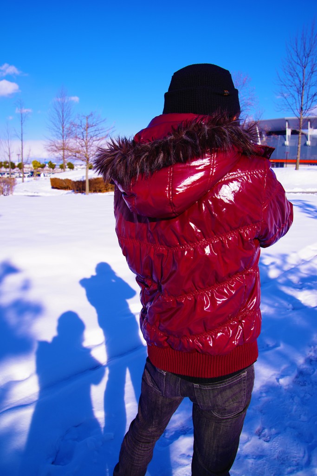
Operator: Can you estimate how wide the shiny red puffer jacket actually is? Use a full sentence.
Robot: From the image, the width of the shiny red puffer jacket is estimated at 1.8 ft.
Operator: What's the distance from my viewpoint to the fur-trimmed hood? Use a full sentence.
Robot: The fur-trimmed hood lies at roughly 4.1 ft from the camera.
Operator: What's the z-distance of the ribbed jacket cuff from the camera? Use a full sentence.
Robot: The ribbed jacket cuff lies at roughly 4.7 ft from the camera.
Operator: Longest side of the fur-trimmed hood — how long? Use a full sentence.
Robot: The actual length of the fur-trimmed hood is close to 1.5 ft.
